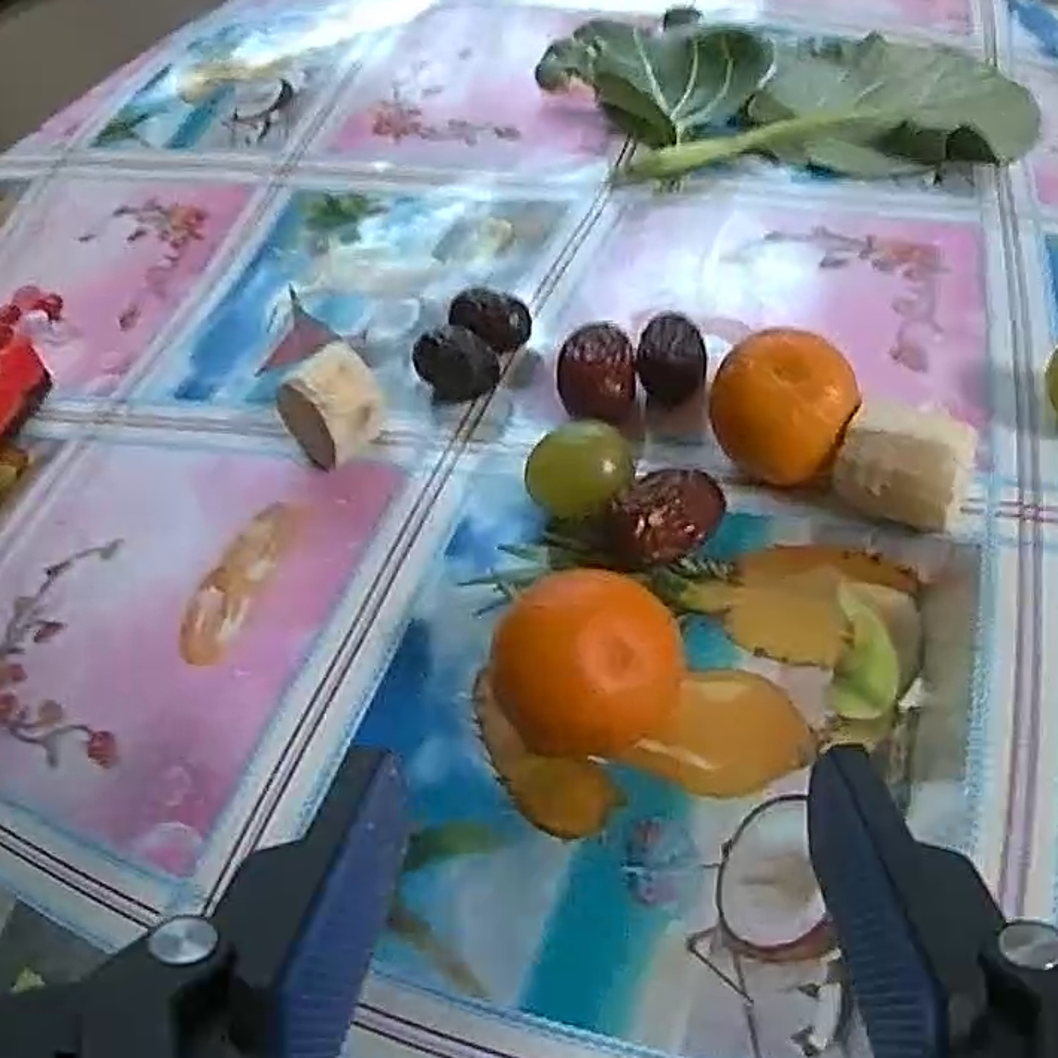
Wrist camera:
Question: Estimate depth: the grape near x=583, y=462.
Answer: Approx. 210 mm.

Question: What does the grape near x=583, y=462 measure across?
Answer: Approx. 25 mm.

Question: To pick up the orange near x=583, y=657, how wide is it across?
Answer: Approx. 36 mm.

Question: Report the depth value at the orange near x=583, y=657.
Answer: Approx. 163 mm.

